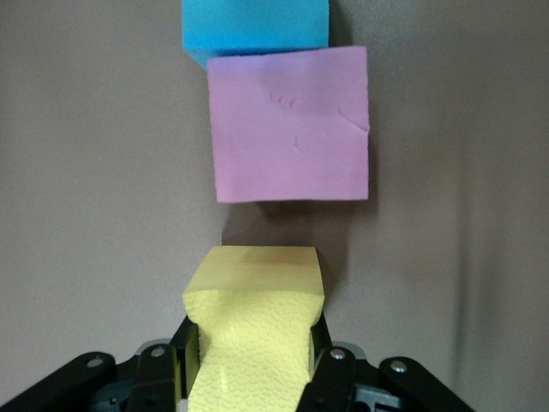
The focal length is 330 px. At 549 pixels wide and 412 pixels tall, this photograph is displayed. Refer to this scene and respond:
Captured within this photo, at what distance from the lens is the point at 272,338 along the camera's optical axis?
137 millimetres

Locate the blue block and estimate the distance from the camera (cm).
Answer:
(255, 25), 13.0 cm

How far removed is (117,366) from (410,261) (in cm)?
16.0

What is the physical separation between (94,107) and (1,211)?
0.09 meters

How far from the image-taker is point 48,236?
0.689ft

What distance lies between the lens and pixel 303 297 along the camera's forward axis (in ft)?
0.44

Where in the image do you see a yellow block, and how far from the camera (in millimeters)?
[255,323], 136 millimeters

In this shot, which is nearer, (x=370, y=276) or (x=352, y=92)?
(x=352, y=92)

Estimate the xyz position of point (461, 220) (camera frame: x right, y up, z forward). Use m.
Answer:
(0.107, -0.006, 0.191)

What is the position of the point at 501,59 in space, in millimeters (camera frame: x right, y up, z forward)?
(121, 81, 178)

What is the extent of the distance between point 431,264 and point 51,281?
0.24 m

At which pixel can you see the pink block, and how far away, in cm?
(292, 125), 13.4 cm

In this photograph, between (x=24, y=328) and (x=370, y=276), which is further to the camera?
(x=24, y=328)

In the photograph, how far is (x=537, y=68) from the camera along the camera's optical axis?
177mm

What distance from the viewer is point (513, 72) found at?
0.584 feet

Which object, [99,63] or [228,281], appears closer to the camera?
[228,281]

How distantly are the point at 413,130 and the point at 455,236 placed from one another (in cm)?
6.6

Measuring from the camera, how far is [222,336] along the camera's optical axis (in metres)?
0.14

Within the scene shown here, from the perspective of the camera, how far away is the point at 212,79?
0.441 ft

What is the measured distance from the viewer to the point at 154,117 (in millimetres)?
195
